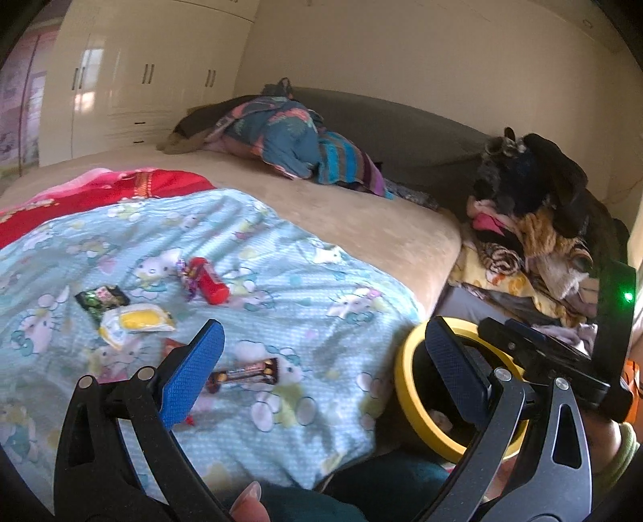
Prompt: What distance is the white-and-yellow packet from the camera at (m)?
Response: 0.22 m

Prompt: What depth would a depth sensor at the camera report for the light-blue cartoon blanket located at x=281, y=289 (m)?
Response: 0.38 m

Prompt: Okay, the point at x=134, y=246 versus the point at x=246, y=197: which one's closer to the camera?
Response: The point at x=134, y=246

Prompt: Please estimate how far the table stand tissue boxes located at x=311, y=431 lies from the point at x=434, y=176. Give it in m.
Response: Can't see any table stand tissue boxes

Prompt: Using depth, how far is the point at x=489, y=174 from the red tube located at x=211, y=285 (m)?
Response: 1.13 m

